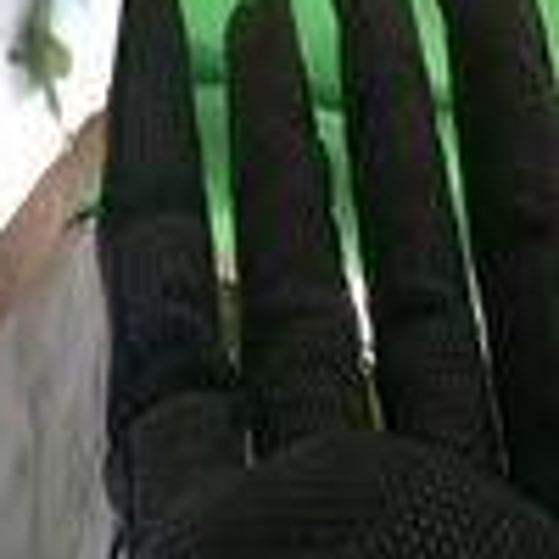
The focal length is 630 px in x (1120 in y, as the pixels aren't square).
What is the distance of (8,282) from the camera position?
35.4 cm

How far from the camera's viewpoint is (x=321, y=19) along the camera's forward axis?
4.762ft

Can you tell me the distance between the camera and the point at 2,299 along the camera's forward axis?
353 millimetres

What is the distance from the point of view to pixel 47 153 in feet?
1.210
